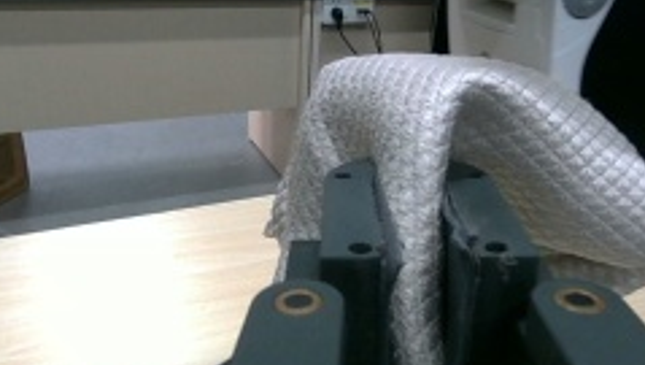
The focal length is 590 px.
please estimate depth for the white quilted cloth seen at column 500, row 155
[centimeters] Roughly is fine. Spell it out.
eleven centimetres
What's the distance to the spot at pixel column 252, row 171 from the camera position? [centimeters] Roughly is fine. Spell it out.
two hundred twenty-five centimetres
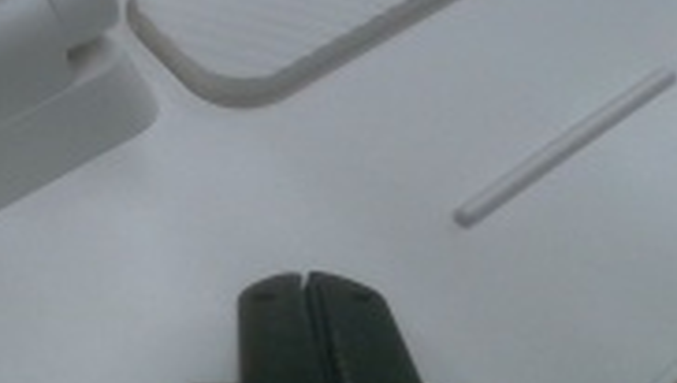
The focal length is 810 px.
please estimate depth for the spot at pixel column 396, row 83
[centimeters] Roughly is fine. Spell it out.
fifteen centimetres
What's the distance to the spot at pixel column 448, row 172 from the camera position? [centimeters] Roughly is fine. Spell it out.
fourteen centimetres
